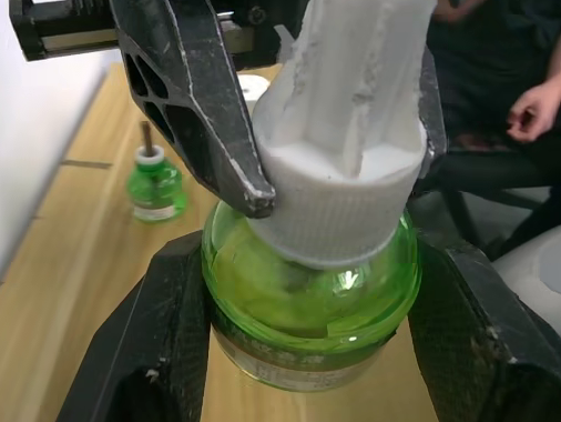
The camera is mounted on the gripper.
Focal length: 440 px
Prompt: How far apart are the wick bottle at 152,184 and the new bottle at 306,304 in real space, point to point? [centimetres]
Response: The distance from the wick bottle at 152,184 to the new bottle at 306,304 is 26.6 centimetres.

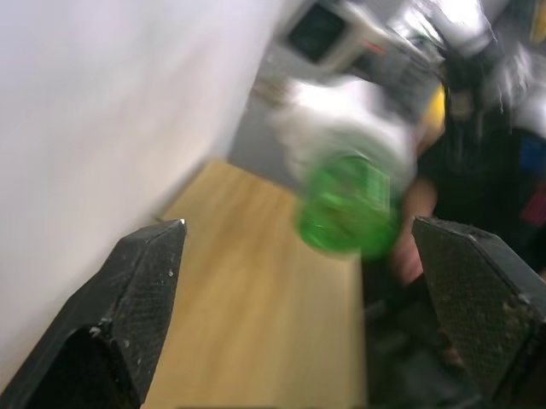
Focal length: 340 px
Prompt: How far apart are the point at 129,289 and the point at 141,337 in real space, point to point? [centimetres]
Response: The distance from the point at 129,289 to the point at 141,337 is 1.2 centimetres.

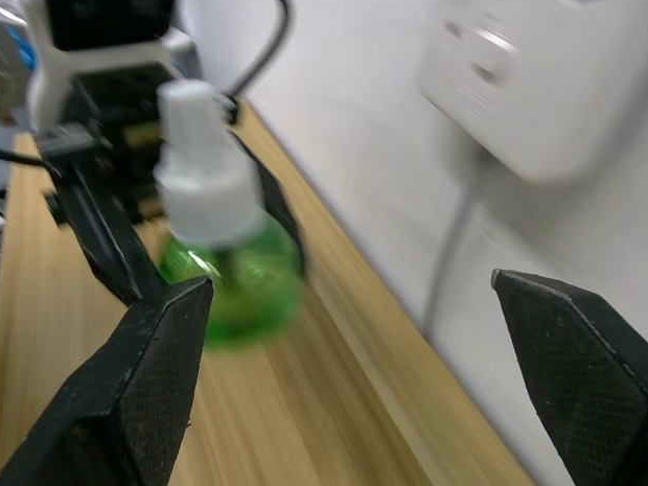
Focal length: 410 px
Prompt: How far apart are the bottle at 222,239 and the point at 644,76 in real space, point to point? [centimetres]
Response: The distance from the bottle at 222,239 to the point at 644,76 is 13.7 centimetres.

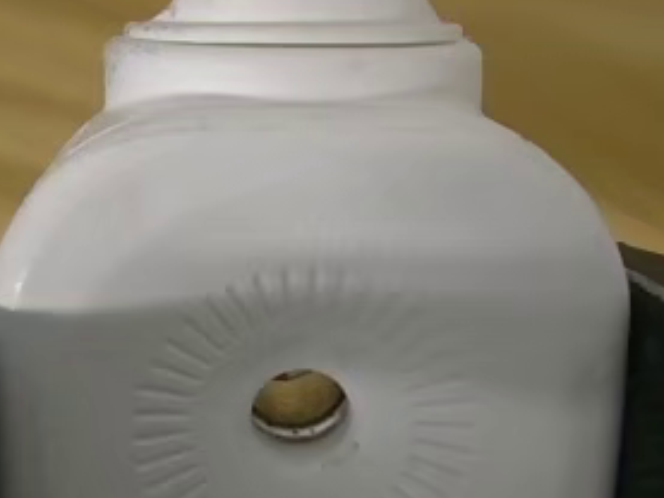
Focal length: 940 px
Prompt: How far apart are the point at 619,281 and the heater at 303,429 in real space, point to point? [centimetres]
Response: The distance from the point at 619,281 to the heater at 303,429 is 3.1 centimetres.

